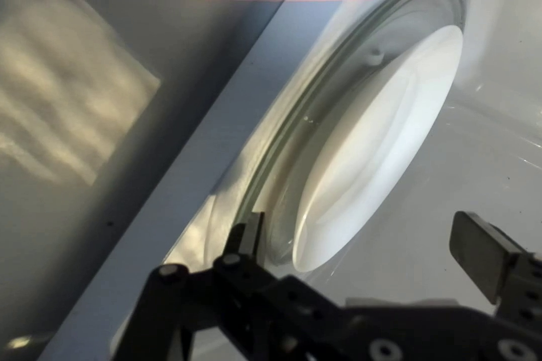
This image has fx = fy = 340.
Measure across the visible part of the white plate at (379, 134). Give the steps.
Actual size ≈ 16.1 cm
Edges: (293, 263), (452, 25)
Size in pixels = √((452 - 293)² + (263 - 25)²) = 286 px
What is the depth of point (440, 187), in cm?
37.8
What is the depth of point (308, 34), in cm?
15.1
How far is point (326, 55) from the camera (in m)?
0.16
